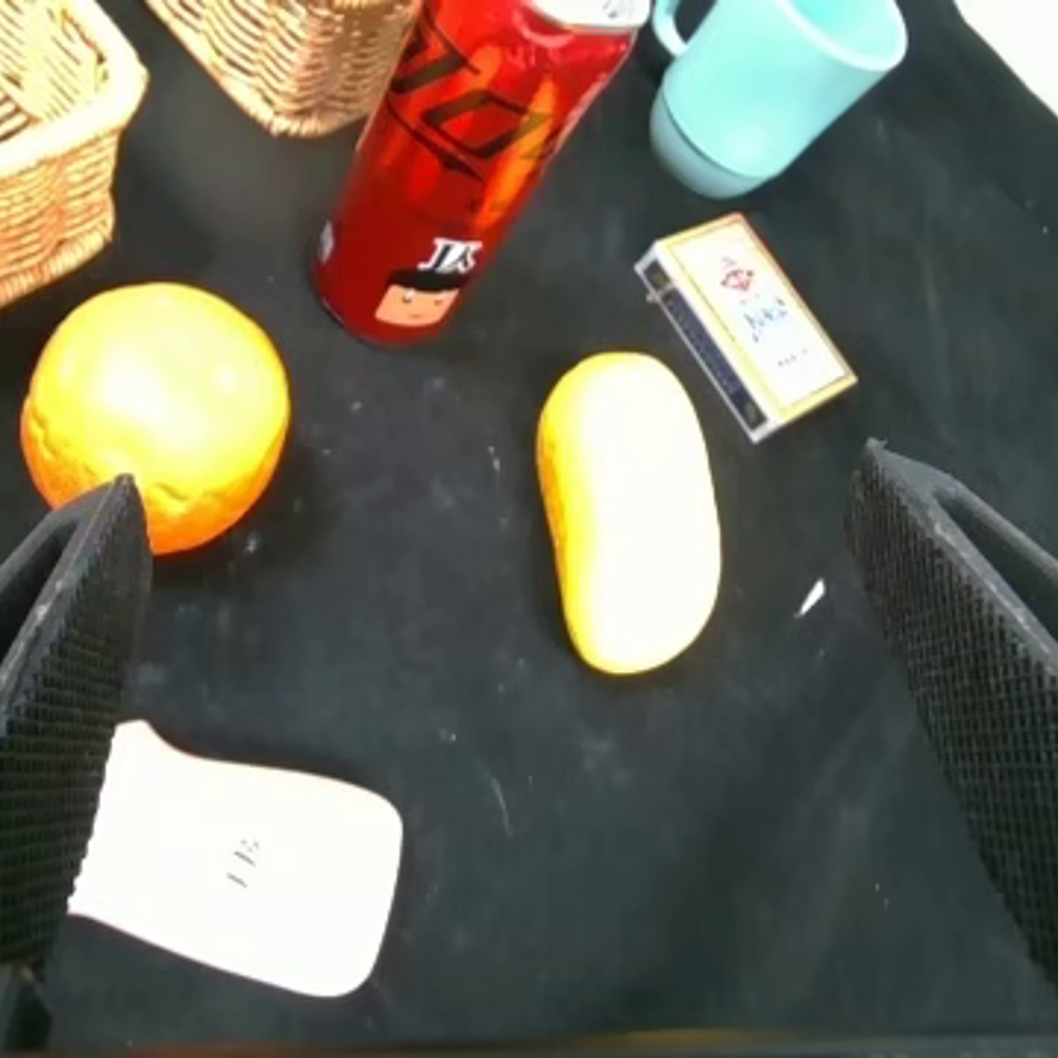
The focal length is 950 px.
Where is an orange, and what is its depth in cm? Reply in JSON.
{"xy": [160, 380], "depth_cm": 24.2}
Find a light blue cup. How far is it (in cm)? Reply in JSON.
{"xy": [780, 60], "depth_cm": 39.8}
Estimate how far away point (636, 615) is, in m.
0.314
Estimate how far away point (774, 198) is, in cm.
49.2
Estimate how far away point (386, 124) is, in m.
0.284
